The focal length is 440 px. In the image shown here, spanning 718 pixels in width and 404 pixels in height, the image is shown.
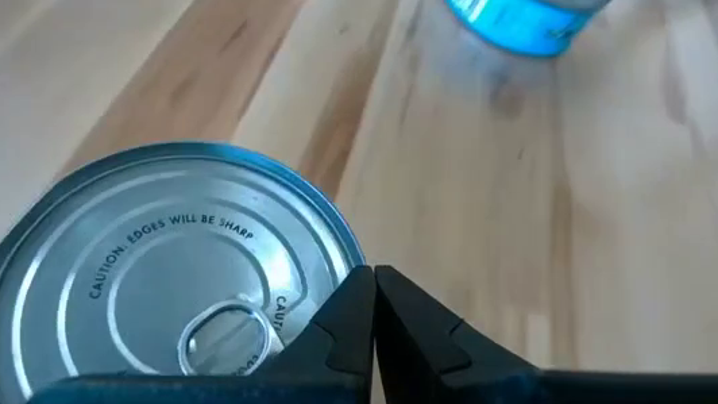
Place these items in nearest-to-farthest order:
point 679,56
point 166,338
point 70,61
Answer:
point 166,338, point 70,61, point 679,56

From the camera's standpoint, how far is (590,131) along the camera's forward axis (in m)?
0.221

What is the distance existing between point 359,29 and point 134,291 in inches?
6.10

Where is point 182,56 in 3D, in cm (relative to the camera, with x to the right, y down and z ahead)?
(-6.9, -5.7, 16.9)

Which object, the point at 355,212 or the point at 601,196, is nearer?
the point at 355,212

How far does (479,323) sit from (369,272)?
6.8 centimetres

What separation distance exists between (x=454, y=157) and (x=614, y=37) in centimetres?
16.8

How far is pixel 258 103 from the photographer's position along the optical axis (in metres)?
0.169

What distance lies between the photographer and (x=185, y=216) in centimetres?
11.5

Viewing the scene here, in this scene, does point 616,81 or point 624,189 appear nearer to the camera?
point 624,189

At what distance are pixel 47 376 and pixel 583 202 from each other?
0.201 metres

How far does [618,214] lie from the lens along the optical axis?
0.198 metres

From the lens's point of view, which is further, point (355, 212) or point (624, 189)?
point (624, 189)

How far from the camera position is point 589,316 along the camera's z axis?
16.5 cm

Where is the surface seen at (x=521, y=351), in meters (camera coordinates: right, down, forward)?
(0.055, 0.051, 0.150)

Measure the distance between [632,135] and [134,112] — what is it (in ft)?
0.763

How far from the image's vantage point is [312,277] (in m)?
0.116

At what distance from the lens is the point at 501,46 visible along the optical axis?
234mm

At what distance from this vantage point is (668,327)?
6.87 inches

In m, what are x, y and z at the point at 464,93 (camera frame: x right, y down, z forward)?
(0.049, -0.050, 0.207)

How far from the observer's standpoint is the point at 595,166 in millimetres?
209

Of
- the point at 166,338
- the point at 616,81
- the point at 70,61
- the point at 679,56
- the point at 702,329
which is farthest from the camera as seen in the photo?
the point at 679,56

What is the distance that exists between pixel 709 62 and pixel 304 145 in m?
0.287
